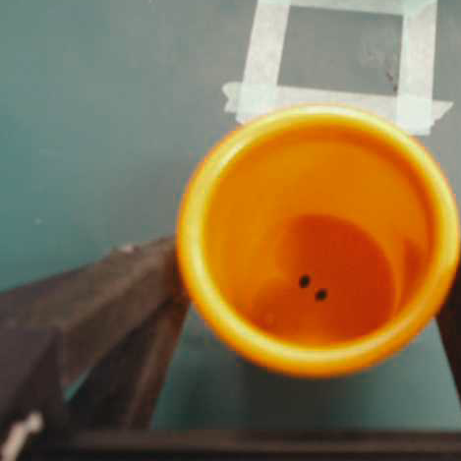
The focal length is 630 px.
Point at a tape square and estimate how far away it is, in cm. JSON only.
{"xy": [340, 57], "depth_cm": 20.6}
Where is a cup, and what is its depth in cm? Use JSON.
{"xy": [316, 240], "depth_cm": 15.9}
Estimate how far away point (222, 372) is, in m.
0.161
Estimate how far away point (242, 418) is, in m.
0.156
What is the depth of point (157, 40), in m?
0.209
